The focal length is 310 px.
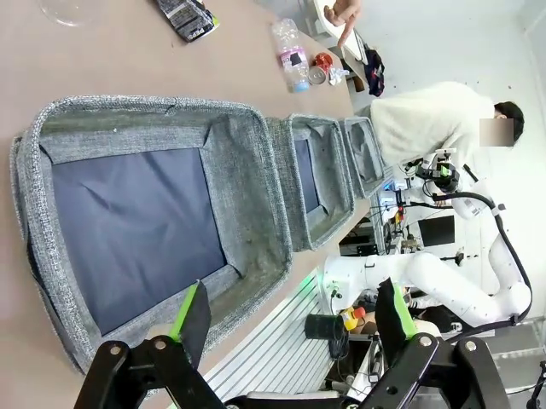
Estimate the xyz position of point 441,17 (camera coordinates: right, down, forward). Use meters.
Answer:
(1.882, -2.178, 2.669)

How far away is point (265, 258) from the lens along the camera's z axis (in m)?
0.414

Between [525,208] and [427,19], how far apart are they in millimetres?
2456

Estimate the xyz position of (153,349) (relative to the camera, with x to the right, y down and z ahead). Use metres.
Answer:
(-0.041, 0.047, 0.091)

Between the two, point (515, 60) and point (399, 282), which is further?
point (515, 60)

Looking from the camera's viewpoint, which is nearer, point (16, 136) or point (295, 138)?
point (16, 136)

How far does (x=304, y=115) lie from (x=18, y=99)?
1.380 feet

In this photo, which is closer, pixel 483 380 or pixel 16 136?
pixel 483 380

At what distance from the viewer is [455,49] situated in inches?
107.75

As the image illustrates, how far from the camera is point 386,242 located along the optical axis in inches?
84.75

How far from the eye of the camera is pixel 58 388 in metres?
0.191

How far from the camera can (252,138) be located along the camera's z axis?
380mm

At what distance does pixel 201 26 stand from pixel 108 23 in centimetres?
12.9

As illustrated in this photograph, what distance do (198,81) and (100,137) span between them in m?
0.194

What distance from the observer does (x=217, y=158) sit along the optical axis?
40.5 centimetres

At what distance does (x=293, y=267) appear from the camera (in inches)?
23.20

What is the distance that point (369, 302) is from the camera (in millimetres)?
1120
